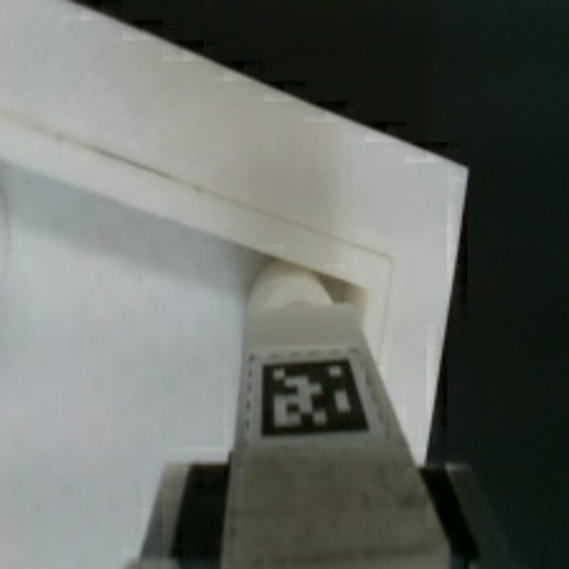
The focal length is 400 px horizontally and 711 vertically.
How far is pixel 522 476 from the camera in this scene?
7.02 inches

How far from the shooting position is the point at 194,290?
151 millimetres

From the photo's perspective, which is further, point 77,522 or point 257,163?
point 77,522

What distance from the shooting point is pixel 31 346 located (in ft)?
0.479

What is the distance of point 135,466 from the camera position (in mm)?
156

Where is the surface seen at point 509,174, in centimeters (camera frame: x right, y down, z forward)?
(8.9, -2.4, 16.2)

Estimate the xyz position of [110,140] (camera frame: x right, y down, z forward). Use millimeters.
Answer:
(-52, -23, 118)

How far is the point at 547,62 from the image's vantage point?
15.8 centimetres

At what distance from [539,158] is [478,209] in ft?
0.091

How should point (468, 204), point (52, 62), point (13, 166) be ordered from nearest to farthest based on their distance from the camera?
point (52, 62) → point (13, 166) → point (468, 204)

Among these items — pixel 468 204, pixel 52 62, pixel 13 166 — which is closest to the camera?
pixel 52 62

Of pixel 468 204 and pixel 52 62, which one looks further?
pixel 468 204

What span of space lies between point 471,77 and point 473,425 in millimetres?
81

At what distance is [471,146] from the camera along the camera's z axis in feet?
0.520

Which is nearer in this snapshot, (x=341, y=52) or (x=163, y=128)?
(x=163, y=128)

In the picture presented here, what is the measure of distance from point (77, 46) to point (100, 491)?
93mm

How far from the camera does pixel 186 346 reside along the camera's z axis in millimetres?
153

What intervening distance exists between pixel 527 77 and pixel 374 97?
6.2 centimetres

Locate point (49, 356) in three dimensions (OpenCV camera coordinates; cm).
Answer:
(-8.7, 1.6, 14.7)

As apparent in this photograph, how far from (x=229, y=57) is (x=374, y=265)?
66 millimetres

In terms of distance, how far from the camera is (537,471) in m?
0.179

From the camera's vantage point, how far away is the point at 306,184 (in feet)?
0.413
